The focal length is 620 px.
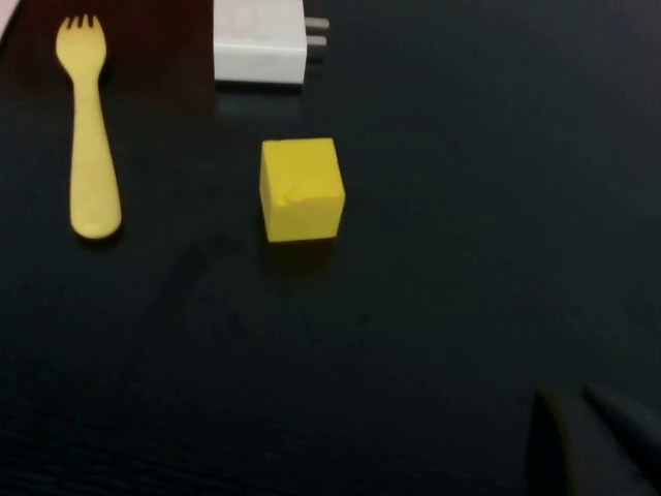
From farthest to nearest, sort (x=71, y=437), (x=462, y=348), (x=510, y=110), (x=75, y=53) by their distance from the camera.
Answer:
(x=510, y=110) → (x=75, y=53) → (x=462, y=348) → (x=71, y=437)

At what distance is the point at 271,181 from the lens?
0.294m

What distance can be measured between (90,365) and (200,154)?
0.128 m

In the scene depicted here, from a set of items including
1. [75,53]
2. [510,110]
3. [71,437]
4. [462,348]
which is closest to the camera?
[71,437]

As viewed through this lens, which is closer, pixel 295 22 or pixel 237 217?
pixel 237 217

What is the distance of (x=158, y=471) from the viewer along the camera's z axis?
0.254m

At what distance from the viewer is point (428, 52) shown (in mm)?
414

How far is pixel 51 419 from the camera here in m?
0.258

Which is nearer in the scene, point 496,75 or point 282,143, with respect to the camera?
point 282,143

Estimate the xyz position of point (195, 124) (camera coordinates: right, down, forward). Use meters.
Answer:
(-0.074, -0.077, 0.351)

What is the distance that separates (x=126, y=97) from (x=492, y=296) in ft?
0.745

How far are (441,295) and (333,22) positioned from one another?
0.679ft

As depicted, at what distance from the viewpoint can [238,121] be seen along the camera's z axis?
0.357 meters

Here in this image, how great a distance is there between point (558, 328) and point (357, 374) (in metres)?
0.108

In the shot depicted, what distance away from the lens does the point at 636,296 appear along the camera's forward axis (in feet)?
1.104

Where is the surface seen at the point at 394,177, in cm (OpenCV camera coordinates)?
(3.7, -4.8, 35.4)

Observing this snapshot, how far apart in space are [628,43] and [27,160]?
40.4 cm

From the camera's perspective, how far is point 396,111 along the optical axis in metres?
0.381

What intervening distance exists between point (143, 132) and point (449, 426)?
220 millimetres

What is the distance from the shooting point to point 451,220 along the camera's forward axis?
1.128ft

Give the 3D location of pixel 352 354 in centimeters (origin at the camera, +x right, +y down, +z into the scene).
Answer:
(1.1, 4.4, 29.3)

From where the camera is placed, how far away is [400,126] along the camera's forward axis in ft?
1.230

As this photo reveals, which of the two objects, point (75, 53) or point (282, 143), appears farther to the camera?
point (75, 53)
